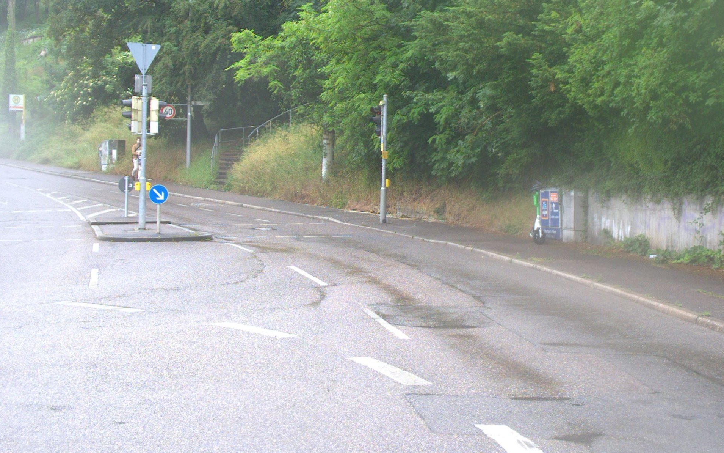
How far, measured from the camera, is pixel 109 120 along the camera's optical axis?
6695 cm

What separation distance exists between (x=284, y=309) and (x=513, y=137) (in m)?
17.4

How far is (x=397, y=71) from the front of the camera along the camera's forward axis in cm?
3429

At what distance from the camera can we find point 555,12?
2562 centimetres

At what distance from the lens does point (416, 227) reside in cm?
3240

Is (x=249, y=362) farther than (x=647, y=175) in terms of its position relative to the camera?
No

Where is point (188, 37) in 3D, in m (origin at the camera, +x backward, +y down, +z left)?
(-51.92, -7.51, 6.95)

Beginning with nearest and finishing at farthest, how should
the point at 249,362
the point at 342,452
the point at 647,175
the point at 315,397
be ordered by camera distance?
1. the point at 342,452
2. the point at 315,397
3. the point at 249,362
4. the point at 647,175

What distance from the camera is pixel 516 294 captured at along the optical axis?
57.8 feet

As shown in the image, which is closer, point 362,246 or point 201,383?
point 201,383

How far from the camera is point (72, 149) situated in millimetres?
64120

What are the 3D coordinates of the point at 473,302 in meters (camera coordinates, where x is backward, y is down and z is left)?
(-16.67, 0.97, -1.43)

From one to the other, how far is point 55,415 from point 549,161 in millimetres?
23151

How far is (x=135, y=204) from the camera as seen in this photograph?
33.8 meters

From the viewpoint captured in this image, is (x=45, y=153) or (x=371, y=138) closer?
(x=371, y=138)

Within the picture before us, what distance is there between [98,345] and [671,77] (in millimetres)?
10116

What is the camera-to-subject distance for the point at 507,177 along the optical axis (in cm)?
3252

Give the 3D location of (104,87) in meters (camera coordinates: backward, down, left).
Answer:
(-67.65, -7.22, 13.40)

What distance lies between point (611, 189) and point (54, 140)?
47558 mm

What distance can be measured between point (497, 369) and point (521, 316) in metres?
4.39

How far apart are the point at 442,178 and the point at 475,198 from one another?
249 centimetres

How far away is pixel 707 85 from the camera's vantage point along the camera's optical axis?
19.2 metres

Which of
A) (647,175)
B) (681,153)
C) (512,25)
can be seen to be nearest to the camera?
(681,153)
